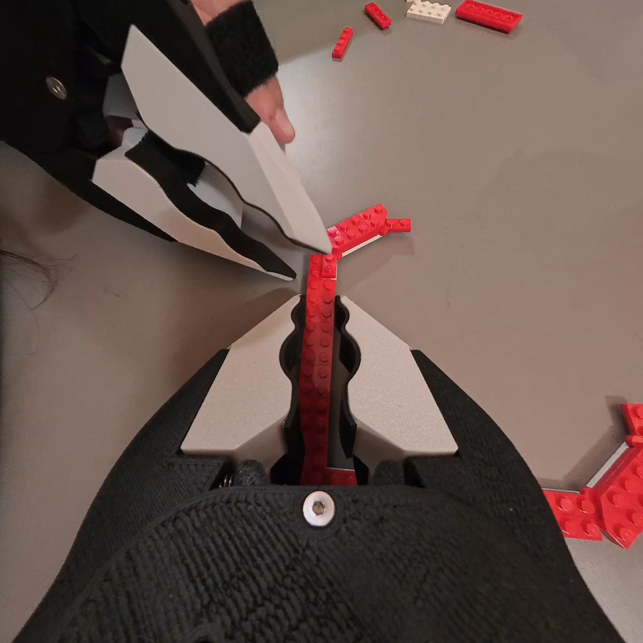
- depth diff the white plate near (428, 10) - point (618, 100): 4cm
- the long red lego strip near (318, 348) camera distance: 14cm
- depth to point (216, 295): 17cm
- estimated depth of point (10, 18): 8cm
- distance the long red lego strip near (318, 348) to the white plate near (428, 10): 30cm
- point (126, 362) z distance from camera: 16cm
